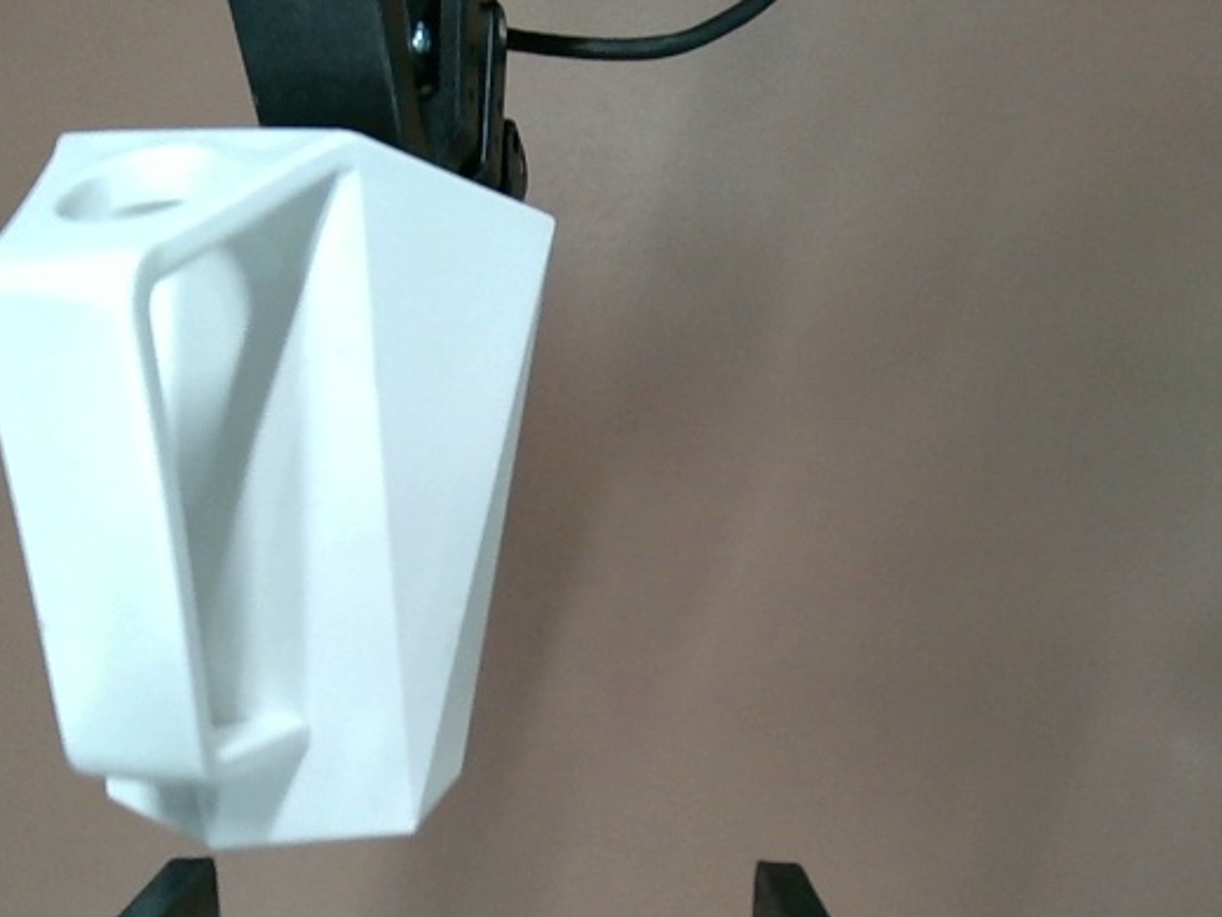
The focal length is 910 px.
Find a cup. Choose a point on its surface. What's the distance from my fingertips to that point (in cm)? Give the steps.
Where the fingertips would meet: pixel (485, 916), depth: about 16.4 cm
Cup: pixel (289, 472), depth: about 18.3 cm
Ahead = object depth - fingertip depth = 18.3 - 16.4 = 1.9 cm
Right of the fingertips: about -4.0 cm
Down from the fingertips: about -8.2 cm
Straight-line distance = sqrt(ahead^2 + right^2 + down^2) = sqrt(1.9^2 + (-4.0)^2 + (-8.2)^2) = 9.3 cm
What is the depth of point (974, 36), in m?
0.585
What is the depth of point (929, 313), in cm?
56.9
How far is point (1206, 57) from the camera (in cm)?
58.6
